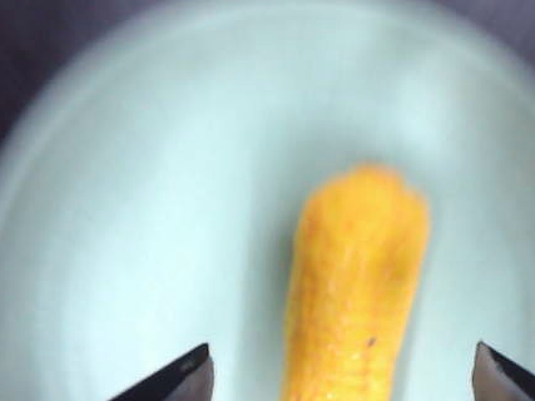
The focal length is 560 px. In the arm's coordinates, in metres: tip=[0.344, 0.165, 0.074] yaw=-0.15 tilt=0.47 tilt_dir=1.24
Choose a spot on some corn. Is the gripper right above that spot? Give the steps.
Corn: pixel (350, 351)
Where the gripper would land: (336, 349)
Error right in the image ≈ 0.004 m
Error up in the image ≈ 0.000 m
Image right, in the arm's axes = (cos(yaw), sin(yaw)) = (cos(-0.15), sin(-0.15)) = (0.989, -0.149)
Image up, in the arm's axes = (-sin(yaw), cos(yaw)) = (0.149, 0.989)
Move = error right × image right + error up × image up = 0.004 × (0.989, -0.149) + 0.000 × (0.149, 0.989) = (0.004, -0.001) m
Target = tip + move = (0.344, 0.165) + (0.004, -0.001) = (0.348, 0.164) m
Length of the move = √(0.004² + (-0.001)²) = 0.004 m
Lined up (within 0.02 m)? 0.004 < 0.02, so yes
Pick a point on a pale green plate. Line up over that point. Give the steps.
Pale green plate: pixel (98, 199)
Where the gripper would land: (336, 349)
Error right in the image ≈ -0.073 m
Error up in the image ≈ 0.045 m
Image right, in the arm's axes = (cos(yaw), sin(yaw)) = (cos(-0.15), sin(-0.15)) = (0.989, -0.149)
Image up, in the arm's axes = (-sin(yaw), cos(yaw)) = (0.149, 0.989)
Move = error right × image right + error up × image up = -0.073 × (0.989, -0.149) + 0.045 × (0.149, 0.989) = (-0.065, 0.055) m
Target = tip + move = (0.344, 0.165) + (-0.065, 0.055) = (0.279, 0.220) m
Length of the move = √((-0.065)² + 0.055²) = 0.085 m
Already lined up (within 0.02 m)? 0.085 ≥ 0.02, so no
